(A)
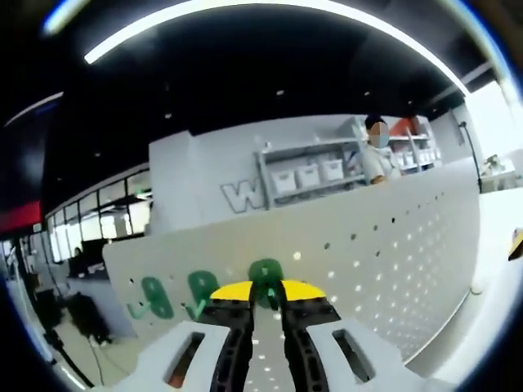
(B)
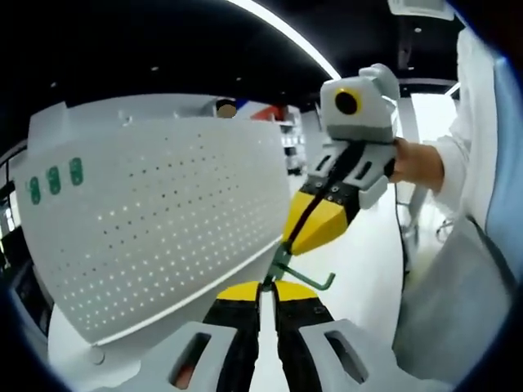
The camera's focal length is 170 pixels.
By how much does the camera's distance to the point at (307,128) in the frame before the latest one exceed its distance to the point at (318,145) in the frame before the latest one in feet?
1.7

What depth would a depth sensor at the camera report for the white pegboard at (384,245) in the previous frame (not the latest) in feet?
0.4

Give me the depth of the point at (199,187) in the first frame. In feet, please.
8.0

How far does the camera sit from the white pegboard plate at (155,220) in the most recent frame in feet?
0.9

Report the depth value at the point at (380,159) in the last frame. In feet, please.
0.4

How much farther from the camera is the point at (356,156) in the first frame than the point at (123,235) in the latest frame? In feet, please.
8.1

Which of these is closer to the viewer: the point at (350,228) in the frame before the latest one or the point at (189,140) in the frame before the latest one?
point at (350,228) in the frame before the latest one

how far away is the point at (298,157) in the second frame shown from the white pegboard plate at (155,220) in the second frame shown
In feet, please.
15.2

